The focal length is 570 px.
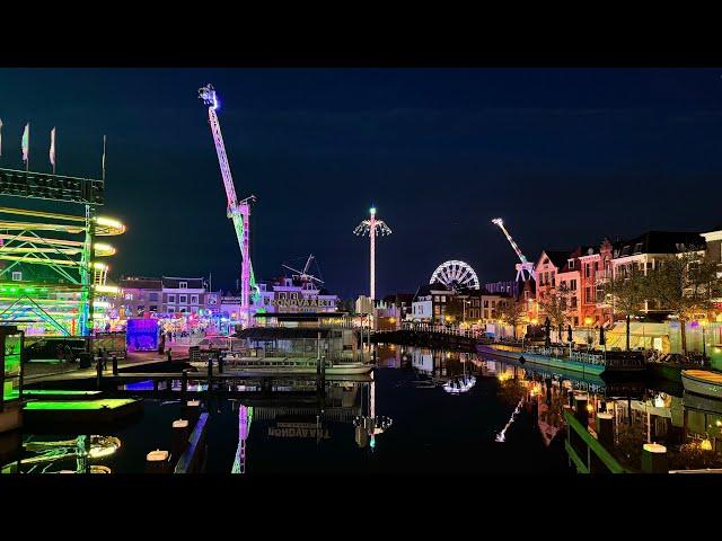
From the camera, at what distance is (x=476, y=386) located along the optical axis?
33594 millimetres

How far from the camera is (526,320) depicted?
69.9 metres

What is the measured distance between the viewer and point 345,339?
37.3 meters

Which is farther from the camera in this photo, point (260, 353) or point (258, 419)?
point (260, 353)

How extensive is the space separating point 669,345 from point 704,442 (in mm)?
21209

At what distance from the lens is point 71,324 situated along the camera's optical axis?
124ft

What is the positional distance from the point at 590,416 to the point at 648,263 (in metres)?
31.0

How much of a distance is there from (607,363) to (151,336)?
3094 cm

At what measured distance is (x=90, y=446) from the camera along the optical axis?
1773 cm

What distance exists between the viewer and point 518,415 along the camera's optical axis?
23.8 m

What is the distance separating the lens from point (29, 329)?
39062mm

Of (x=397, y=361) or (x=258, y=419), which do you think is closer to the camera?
(x=258, y=419)

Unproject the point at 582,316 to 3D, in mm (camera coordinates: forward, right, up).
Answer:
(58250, 22596, -4657)

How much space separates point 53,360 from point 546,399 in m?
25.8

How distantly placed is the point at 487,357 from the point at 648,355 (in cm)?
1898

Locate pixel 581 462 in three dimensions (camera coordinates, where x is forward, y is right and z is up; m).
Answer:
(15.58, 6.01, -5.24)

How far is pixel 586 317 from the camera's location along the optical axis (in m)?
57.6

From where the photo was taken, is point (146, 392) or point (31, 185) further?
point (31, 185)

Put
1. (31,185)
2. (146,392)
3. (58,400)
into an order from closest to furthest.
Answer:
(58,400), (146,392), (31,185)

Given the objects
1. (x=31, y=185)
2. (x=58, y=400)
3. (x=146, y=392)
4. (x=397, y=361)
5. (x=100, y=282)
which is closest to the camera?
(x=58, y=400)

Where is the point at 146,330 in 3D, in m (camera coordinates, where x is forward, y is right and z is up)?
(41.94, -15.77, -4.43)

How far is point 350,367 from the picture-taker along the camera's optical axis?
113ft

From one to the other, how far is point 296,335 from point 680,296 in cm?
2413
